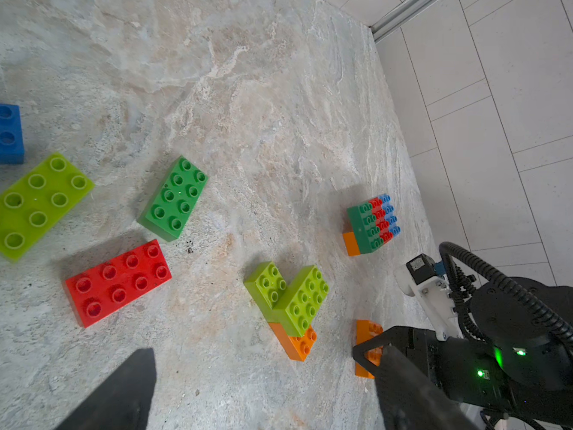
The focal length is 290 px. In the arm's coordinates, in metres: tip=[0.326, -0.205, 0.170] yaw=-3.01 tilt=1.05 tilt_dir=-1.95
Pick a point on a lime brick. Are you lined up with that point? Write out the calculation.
Lime brick: at (29, 204)
Going straight down, the gripper lands at: (122, 337)
Error right in the image: about -0.072 m
Error up in the image: about 0.071 m
Image right, in the arm's axes = (cos(yaw), sin(yaw)) = (cos(-3.01), sin(-3.01)) = (-0.991, -0.131)
Image up, in the arm's axes = (-sin(yaw), cos(yaw)) = (0.131, -0.991)
Move = error right * image right + error up * image up = -0.072 * (-0.991, -0.131) + 0.071 * (0.131, -0.991) = (0.081, -0.061) m
Goal = tip + move = (0.326, -0.205) + (0.081, -0.061) = (0.407, -0.266) m
Length of the move = sqrt(0.081^2 + (-0.061)^2) = 0.101 m
Lined up (within 0.02 m)? 0.101 >= 0.02, so no
